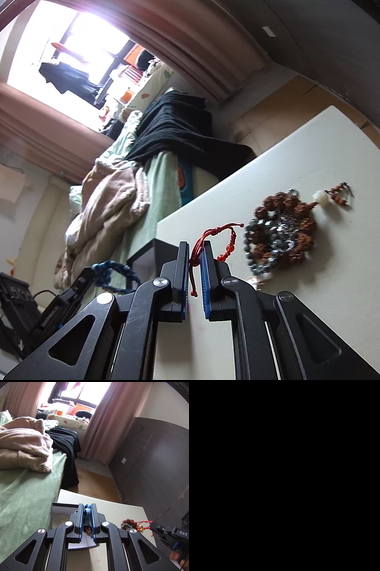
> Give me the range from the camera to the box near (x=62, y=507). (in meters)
Close to 0.21m.
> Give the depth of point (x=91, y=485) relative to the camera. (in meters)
1.14m or so.
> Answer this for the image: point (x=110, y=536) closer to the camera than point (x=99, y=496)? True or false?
true
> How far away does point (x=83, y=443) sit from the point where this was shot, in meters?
1.46m or so.
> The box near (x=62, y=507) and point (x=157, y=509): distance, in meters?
Best guess: 0.78m.
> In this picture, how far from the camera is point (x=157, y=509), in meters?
The camera is 0.60m from point (x=157, y=509).
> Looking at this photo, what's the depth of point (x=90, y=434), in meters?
I'd estimate 1.37m.
